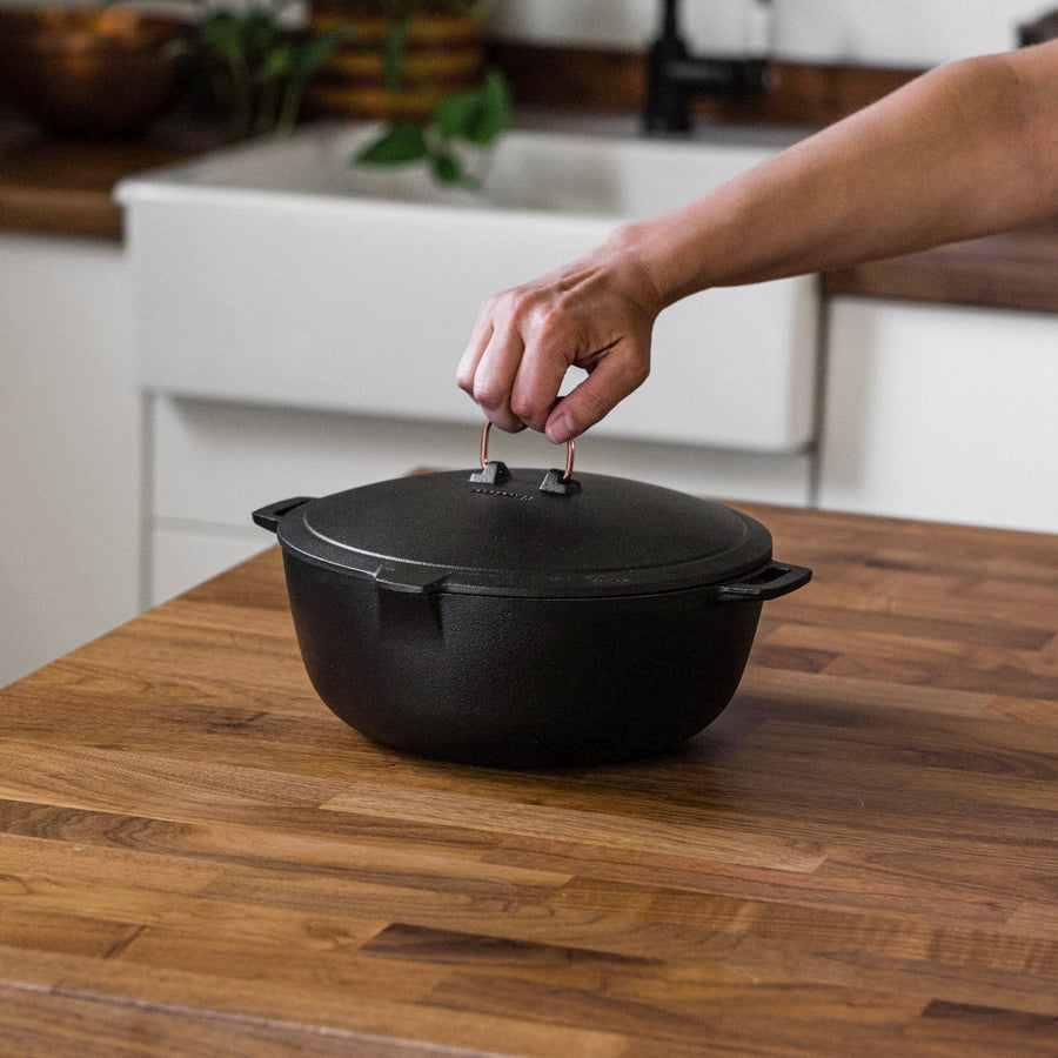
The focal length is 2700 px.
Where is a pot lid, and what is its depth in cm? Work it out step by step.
Pixel: (524, 534)
Edge pixels: (274, 527), (768, 541)
Size in pixels = √((768 - 274)² + (541 - 527)²) = 494 px
Actual size ≈ 27.0 cm
Distance = focal length × actual size / size in pixels = 2700 × 27.0 / 494 = 147.6 cm
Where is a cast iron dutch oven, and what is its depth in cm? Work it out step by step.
Pixel: (526, 610)
Edge pixels: (290, 601), (798, 587)
Size in pixels = √((798 - 290)² + (601 - 587)²) = 508 px
Actual size ≈ 27.6 cm
Distance = focal length × actual size / size in pixels = 2700 × 27.6 / 508 = 146.7 cm
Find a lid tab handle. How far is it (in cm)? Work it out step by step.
Pixel: (502, 473)
Edge pixels: (481, 461), (580, 483)
Size in pixels = √((580 - 481)² + (483 - 461)²) = 101 px
Actual size ≈ 5.7 cm
Distance = focal length × actual size / size in pixels = 2700 × 5.7 / 101 = 152.4 cm
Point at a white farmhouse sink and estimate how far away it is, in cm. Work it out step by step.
Pixel: (423, 276)
Edge pixels: (132, 253), (814, 314)
Size in pixels = √((814 - 132)² + (314 - 253)²) = 685 px
Actual size ≈ 67.1 cm
Distance = focal length × actual size / size in pixels = 2700 × 67.1 / 685 = 264.5 cm
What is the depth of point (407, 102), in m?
3.209
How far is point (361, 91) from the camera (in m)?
3.243
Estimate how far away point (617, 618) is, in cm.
143.8
